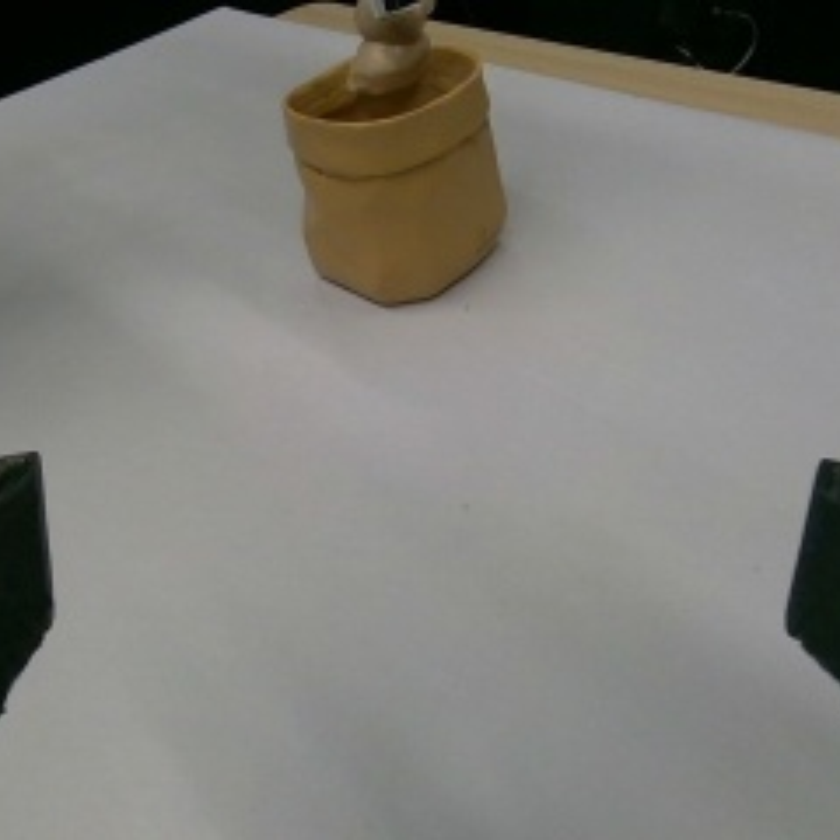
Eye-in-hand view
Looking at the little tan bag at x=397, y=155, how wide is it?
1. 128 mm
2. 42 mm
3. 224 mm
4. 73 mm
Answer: 4
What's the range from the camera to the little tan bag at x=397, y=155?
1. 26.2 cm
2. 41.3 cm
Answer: 1
